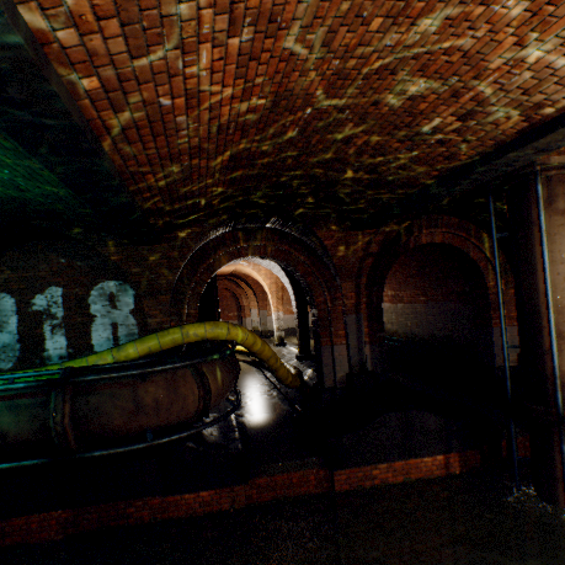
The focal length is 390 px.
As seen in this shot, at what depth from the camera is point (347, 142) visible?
512 cm

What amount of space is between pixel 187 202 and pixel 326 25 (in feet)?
13.6

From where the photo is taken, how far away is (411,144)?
5147 millimetres

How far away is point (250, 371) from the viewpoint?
1685 cm

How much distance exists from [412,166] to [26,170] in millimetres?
4965

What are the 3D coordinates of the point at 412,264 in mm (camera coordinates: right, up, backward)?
(5027, 669, -15871)

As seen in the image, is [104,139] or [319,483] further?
[319,483]

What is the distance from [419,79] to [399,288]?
1465 centimetres

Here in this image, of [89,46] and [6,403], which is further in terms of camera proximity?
[6,403]

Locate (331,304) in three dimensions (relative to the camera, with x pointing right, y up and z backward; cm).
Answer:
(126, -61, -1046)

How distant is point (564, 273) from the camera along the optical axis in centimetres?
708

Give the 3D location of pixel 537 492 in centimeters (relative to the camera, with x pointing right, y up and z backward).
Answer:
(465, -389, -749)

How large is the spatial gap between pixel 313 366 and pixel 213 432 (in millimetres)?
6237

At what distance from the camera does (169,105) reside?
10.9ft

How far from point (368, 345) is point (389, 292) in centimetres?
855

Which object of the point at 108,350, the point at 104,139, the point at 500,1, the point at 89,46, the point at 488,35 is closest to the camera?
the point at 89,46

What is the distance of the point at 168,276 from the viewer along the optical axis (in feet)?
30.4

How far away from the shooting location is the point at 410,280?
16.7 m

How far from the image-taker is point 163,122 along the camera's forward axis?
11.7 ft

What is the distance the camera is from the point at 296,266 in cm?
1047

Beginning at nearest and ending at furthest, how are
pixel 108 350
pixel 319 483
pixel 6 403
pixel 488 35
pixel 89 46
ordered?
pixel 89 46 < pixel 488 35 < pixel 6 403 < pixel 108 350 < pixel 319 483

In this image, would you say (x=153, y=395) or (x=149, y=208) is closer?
(x=153, y=395)

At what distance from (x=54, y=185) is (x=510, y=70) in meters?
4.91
